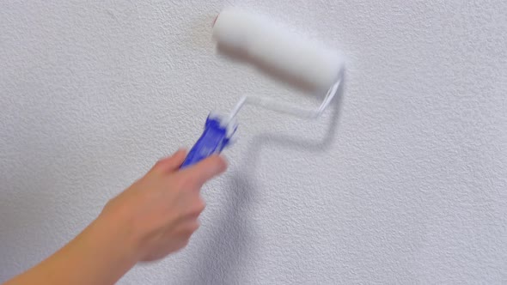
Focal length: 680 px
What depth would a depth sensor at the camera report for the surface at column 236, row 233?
0.822m
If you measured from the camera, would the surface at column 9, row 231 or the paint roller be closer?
the paint roller
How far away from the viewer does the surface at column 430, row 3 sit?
0.741m
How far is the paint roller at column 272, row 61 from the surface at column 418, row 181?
0.216m
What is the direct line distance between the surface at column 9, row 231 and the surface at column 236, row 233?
0.309m
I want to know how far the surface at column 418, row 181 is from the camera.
0.779m
